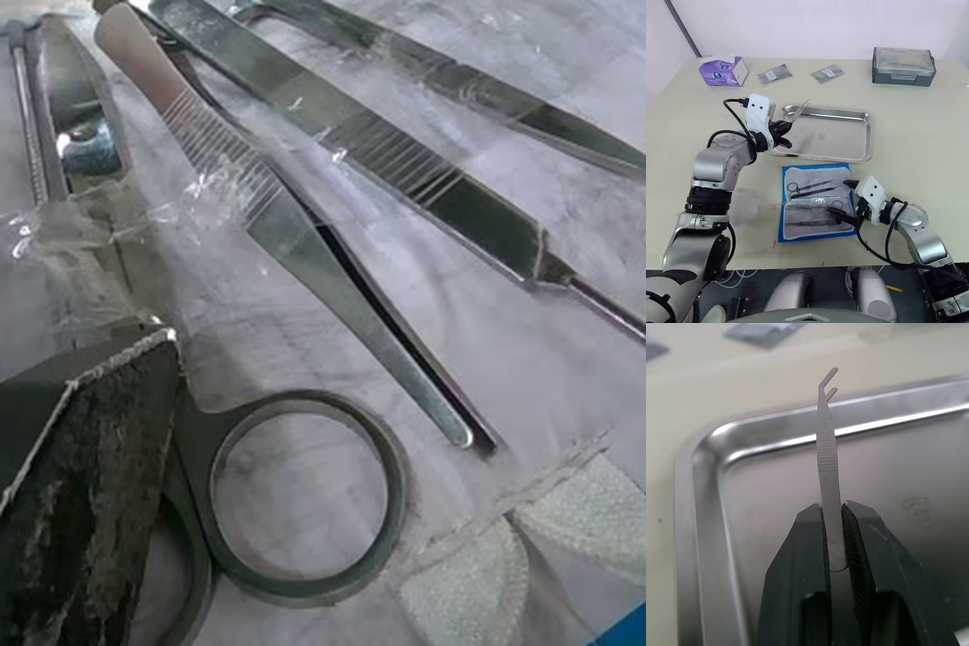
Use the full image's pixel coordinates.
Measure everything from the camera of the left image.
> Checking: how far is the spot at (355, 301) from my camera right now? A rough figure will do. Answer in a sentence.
Relative to the camera, the spot at (355, 301) sits at a depth of 11 centimetres.
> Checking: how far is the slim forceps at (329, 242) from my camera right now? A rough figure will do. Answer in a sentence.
Relative to the camera, the slim forceps at (329, 242) sits at a depth of 12 centimetres.
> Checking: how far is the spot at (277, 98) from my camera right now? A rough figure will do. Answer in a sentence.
Relative to the camera, the spot at (277, 98) sits at a depth of 14 centimetres.
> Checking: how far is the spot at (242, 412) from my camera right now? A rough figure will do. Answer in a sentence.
Relative to the camera, the spot at (242, 412) sits at a depth of 10 centimetres.
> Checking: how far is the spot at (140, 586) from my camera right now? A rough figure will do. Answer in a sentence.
Relative to the camera, the spot at (140, 586) sits at a depth of 9 centimetres.
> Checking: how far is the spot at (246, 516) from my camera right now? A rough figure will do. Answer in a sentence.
Relative to the camera, the spot at (246, 516) sits at a depth of 10 centimetres.
